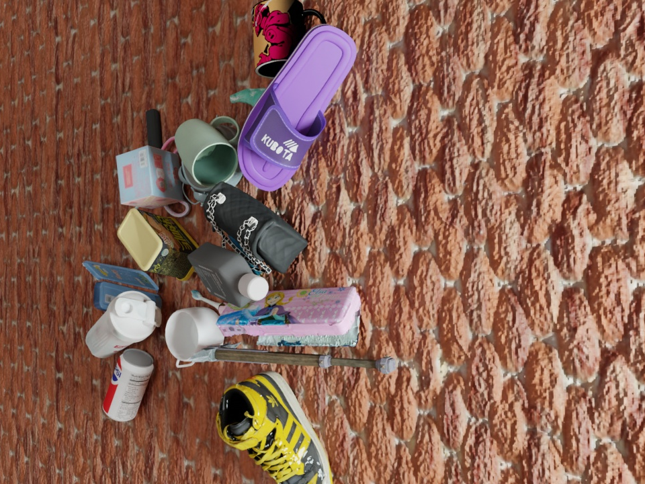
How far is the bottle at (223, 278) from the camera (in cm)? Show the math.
Edge pixels: (200, 245), (257, 301)
Real size ~ 12.7 cm
Size in the image = sqrt((257 - 200)**2 + (301 - 245)**2) = 80 px
Focal length ~ 620 px
Depth = focal length * real size / size in the image = 620 * 12.7 / 80 = 98.4 cm
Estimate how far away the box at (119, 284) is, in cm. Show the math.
Edge pixels: (83, 261), (161, 305)
Real size ~ 18.4 cm
Size in the image = sqrt((161 - 83)**2 + (305 - 261)**2) = 90 px
Depth = focal length * real size / size in the image = 620 * 18.4 / 90 = 126.8 cm
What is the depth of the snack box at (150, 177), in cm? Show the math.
Edge pixels: (118, 183), (181, 183)
Real size ~ 11.6 cm
Size in the image = 181 - 118 = 63 px
Depth = focal length * real size / size in the image = 620 * 11.6 / 63 = 114.2 cm
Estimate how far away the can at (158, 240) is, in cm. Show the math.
Edge pixels: (118, 226), (198, 246)
Real size ~ 15.0 cm
Size in the image = sqrt((198 - 118)**2 + (246 - 226)**2) = 82 px
Depth = focal length * real size / size in the image = 620 * 15.0 / 82 = 113.4 cm
